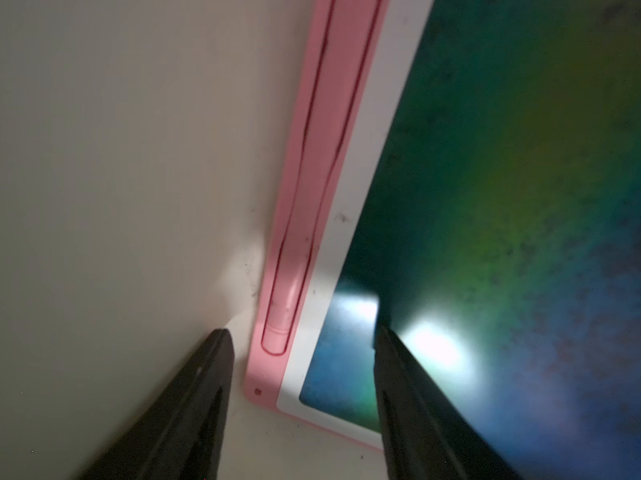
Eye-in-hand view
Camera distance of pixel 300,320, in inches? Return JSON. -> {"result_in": 4.0}
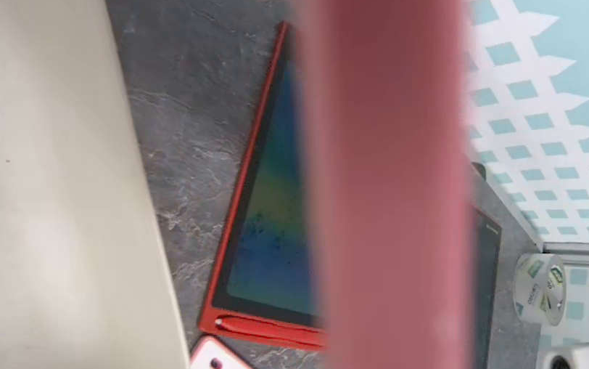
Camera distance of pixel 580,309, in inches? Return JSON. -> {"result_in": 30.5}
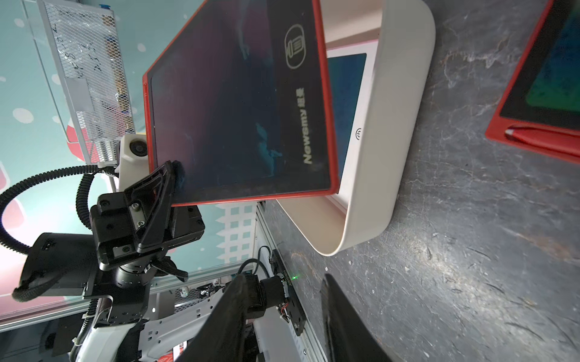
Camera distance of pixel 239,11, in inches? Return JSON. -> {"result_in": 5.2}
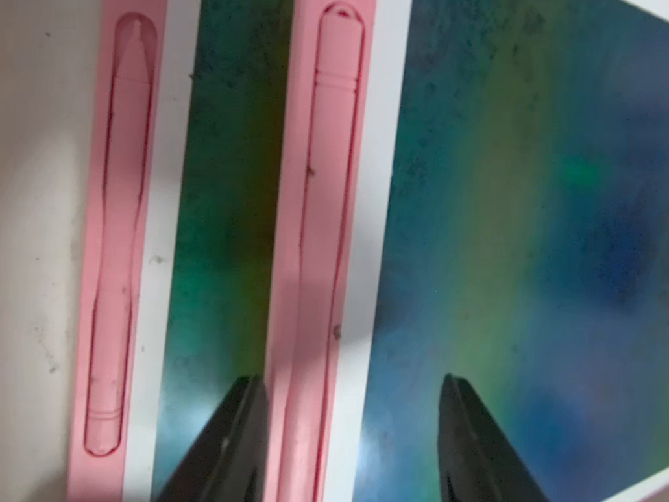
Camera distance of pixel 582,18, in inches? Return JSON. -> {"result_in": 4.4}
